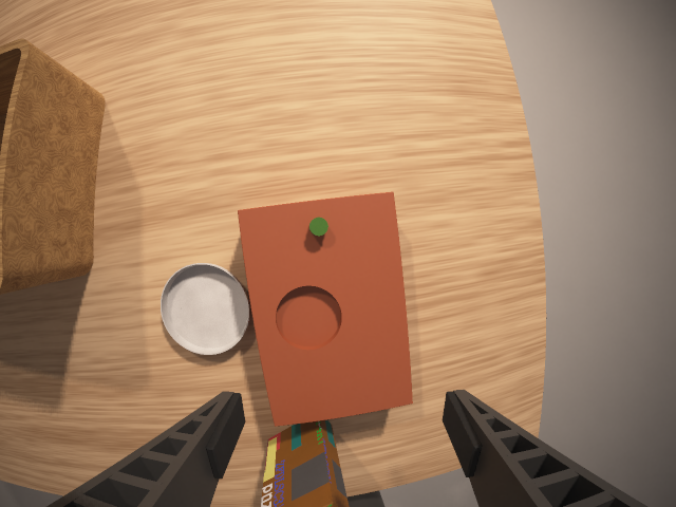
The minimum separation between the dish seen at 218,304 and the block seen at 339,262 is 0.7 centimeters.
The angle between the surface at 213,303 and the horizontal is 0°.
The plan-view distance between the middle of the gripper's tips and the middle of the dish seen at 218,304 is 9.4 centimeters.
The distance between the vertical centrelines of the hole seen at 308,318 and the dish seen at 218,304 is 8.8 centimeters.
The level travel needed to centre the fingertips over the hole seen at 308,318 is 0.8 centimeters.
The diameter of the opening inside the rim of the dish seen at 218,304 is 7.7 centimeters.
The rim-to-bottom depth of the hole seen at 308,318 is 0.8 centimeters.
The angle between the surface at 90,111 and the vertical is 0°.
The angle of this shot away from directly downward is 8°.
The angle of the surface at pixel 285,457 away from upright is 0°.
